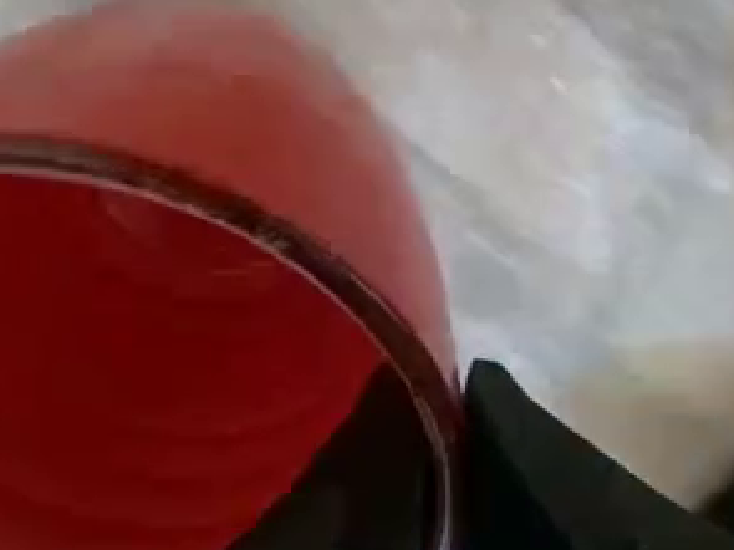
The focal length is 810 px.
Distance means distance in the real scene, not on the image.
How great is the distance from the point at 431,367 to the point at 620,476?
0.021m

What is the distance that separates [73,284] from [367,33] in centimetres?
8.7

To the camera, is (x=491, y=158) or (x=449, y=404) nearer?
(x=449, y=404)

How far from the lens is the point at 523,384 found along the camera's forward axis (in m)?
0.236

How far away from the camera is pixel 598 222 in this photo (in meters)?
0.215

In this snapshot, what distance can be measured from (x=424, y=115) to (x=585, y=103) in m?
0.041

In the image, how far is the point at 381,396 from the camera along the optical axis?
0.296ft

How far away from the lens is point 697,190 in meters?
0.214

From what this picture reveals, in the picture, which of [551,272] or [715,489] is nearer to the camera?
[551,272]

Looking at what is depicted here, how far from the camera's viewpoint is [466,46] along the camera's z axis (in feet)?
0.618

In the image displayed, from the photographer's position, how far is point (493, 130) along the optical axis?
199mm

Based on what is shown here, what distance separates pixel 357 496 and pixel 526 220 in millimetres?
153

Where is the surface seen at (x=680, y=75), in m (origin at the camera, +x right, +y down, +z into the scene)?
(0.078, -0.049, 0.199)

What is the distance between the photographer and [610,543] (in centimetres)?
6.1

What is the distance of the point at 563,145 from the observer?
8.00 inches

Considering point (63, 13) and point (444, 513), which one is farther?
point (63, 13)

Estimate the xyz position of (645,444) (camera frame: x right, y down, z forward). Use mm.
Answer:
(88, 53, 253)

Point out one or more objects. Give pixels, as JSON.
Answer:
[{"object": "red mug", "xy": [46, 364]}]
